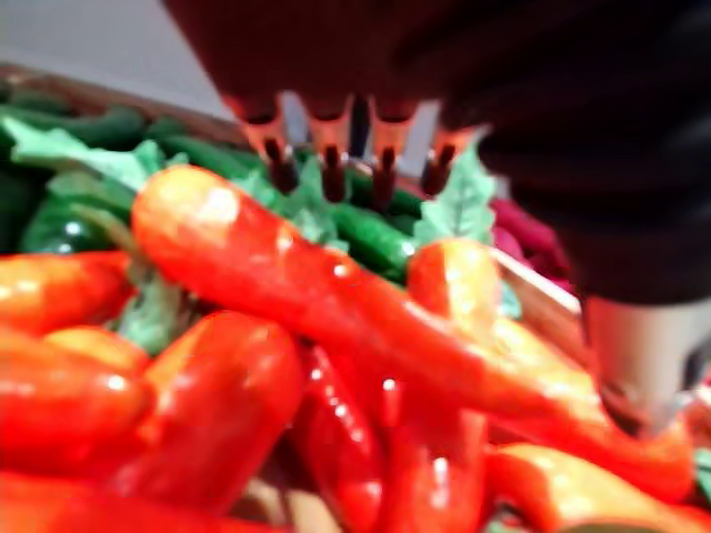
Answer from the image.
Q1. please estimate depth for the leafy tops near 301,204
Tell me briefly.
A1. The range from the camera to the leafy tops near 301,204 is 17.7 centimetres.

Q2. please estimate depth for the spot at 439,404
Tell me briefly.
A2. The range from the camera to the spot at 439,404 is 10.1 centimetres.

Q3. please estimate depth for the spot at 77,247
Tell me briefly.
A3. The range from the camera to the spot at 77,247 is 13.1 centimetres.

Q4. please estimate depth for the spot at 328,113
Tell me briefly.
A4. The range from the camera to the spot at 328,113 is 10.5 centimetres.

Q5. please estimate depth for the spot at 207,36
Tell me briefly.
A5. The range from the camera to the spot at 207,36 is 6.2 centimetres.

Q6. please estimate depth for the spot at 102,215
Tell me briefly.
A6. The range from the camera to the spot at 102,215 is 12.7 centimetres.

